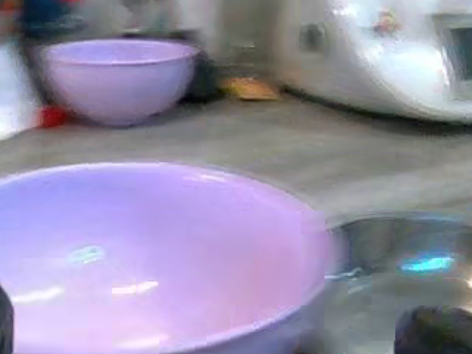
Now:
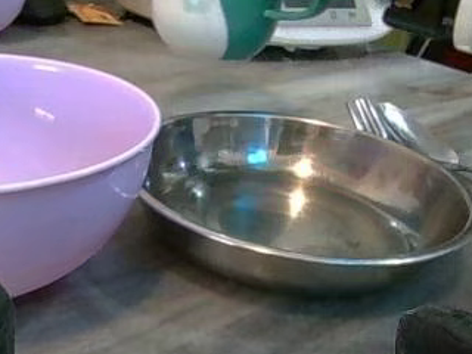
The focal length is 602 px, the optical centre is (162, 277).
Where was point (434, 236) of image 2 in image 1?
out of view
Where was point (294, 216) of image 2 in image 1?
out of view
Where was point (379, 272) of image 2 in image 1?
out of view
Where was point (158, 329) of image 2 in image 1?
out of view
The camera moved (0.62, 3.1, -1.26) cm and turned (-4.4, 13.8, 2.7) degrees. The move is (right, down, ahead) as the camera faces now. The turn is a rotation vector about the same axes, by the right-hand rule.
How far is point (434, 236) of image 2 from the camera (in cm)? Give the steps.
In image 1: out of view, so can't triangulate
Depth ≈ 26.5 cm
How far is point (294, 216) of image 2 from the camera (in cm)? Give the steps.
In image 1: out of view, so can't triangulate
Depth ≈ 28.8 cm
